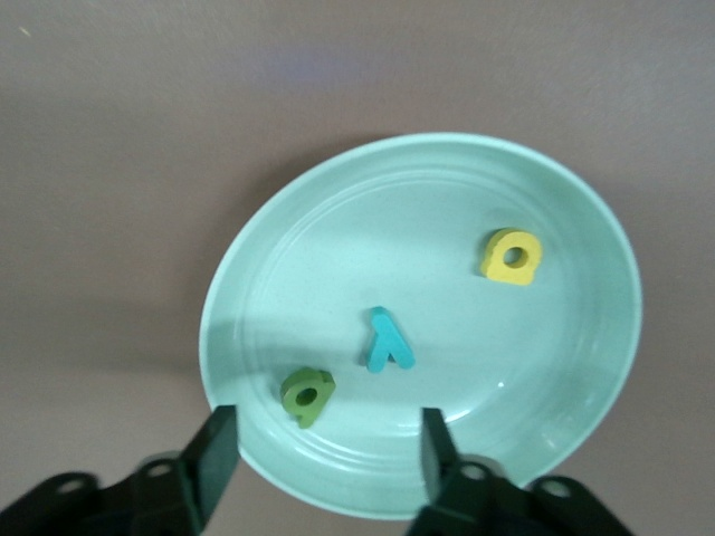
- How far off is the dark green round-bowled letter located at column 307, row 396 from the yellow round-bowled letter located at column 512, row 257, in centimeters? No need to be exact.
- 12 centimeters
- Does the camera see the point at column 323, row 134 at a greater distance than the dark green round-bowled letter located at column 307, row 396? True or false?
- false
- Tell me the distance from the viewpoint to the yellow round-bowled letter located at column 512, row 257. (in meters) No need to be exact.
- 0.20 meters
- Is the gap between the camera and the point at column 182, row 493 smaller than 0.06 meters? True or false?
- false
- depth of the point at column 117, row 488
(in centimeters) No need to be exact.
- 11 centimeters
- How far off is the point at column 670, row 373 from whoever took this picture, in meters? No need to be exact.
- 0.24 meters
